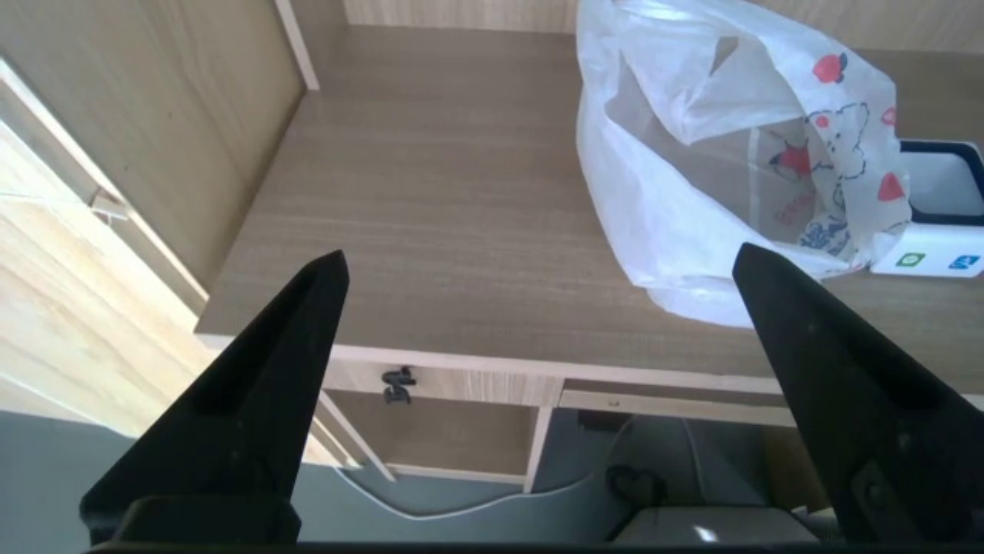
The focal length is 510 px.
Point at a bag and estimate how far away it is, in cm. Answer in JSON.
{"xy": [740, 153], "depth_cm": 53.0}
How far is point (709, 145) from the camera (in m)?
0.522
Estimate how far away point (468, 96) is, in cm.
59.2
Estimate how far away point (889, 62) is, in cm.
64.2
